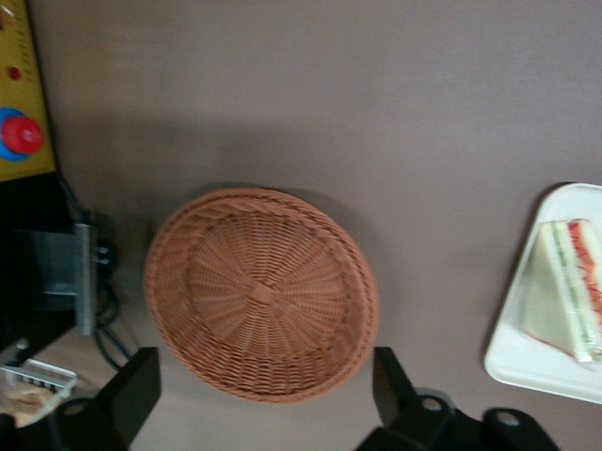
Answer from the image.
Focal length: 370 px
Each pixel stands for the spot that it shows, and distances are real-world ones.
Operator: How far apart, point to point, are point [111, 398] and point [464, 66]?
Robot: Straight line: 41.1 cm.
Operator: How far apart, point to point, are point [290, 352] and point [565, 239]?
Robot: Straight line: 36.4 cm.
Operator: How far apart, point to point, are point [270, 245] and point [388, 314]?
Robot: Straight line: 17.9 cm.
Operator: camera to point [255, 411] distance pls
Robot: I'd say 57.0 cm.
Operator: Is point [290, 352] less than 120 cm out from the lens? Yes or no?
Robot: yes
